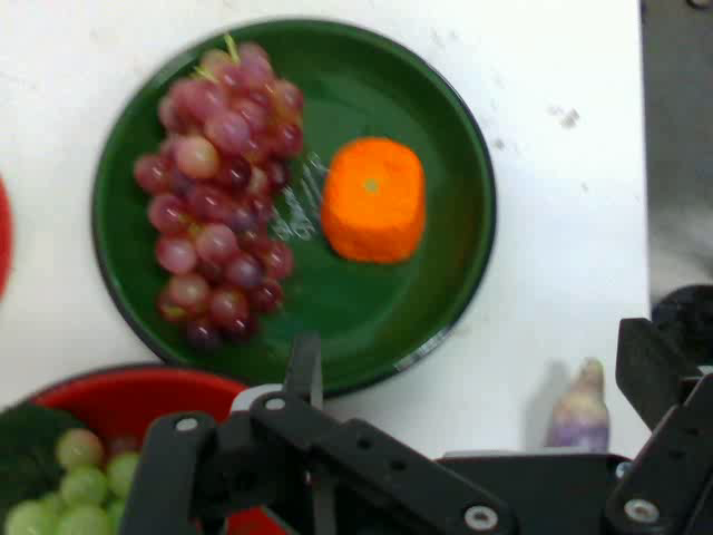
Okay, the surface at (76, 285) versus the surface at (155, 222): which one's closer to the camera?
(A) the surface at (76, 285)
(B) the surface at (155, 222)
(B) the surface at (155, 222)
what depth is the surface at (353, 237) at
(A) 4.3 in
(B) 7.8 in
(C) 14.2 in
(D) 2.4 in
(C) 14.2 in
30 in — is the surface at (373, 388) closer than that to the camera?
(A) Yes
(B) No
(A) Yes
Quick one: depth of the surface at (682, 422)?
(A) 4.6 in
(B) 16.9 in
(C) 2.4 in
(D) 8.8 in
(A) 4.6 in
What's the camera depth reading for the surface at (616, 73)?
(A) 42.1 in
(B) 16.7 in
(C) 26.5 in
(B) 16.7 in
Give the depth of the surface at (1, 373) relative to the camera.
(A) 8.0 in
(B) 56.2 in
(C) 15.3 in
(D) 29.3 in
(C) 15.3 in
